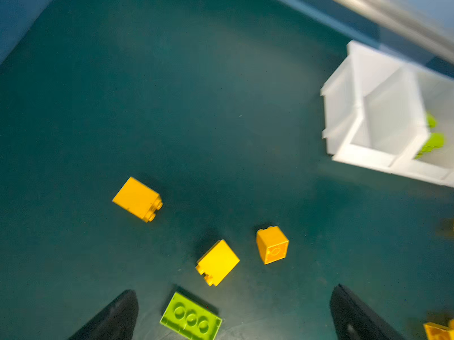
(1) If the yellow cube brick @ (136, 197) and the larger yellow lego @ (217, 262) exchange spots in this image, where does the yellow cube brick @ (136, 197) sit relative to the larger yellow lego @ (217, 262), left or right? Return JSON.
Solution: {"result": "right"}
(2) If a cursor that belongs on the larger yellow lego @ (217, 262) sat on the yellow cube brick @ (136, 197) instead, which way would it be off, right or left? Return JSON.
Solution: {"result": "left"}
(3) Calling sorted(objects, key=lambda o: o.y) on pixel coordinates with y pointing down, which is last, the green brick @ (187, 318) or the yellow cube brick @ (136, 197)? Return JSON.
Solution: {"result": "the green brick"}
